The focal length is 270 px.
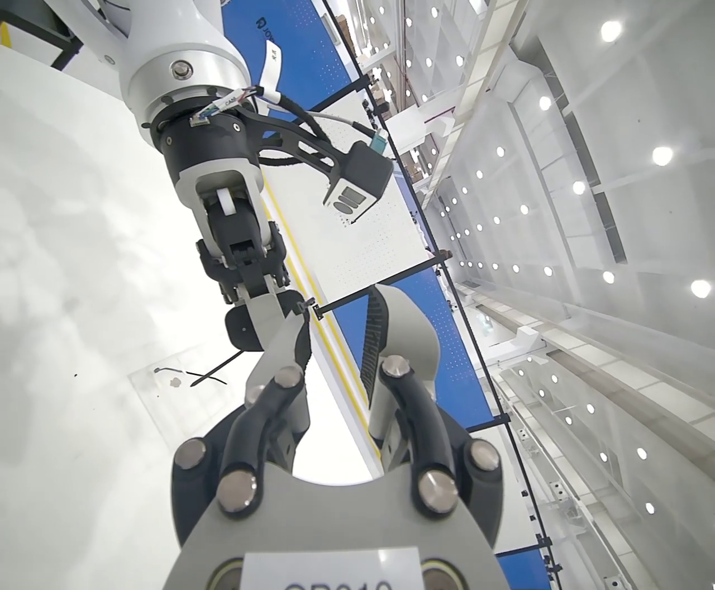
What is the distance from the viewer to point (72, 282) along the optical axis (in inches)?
9.26

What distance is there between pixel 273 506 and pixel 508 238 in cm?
764.8

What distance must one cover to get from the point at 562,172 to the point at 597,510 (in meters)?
5.992

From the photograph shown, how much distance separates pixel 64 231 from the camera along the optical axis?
0.242 meters

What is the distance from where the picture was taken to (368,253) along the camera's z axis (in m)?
1.894

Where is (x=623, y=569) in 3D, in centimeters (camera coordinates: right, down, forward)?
(436.0, 439.3, 374.3)

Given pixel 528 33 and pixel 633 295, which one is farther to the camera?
pixel 633 295

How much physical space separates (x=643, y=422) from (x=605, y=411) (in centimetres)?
83.6

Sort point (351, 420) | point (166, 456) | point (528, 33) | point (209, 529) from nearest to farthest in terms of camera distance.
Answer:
point (209, 529) → point (166, 456) → point (351, 420) → point (528, 33)

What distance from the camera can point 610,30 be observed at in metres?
2.545

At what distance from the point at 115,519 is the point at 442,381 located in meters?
2.082

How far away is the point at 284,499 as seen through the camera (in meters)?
0.062

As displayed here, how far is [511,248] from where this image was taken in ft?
21.653

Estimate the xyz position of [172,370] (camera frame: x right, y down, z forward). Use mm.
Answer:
(-199, 85, 298)

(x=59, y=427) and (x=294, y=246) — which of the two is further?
(x=294, y=246)

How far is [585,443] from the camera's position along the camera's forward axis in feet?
17.144

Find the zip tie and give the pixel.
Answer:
[212, 377]

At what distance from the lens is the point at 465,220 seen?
8.013m
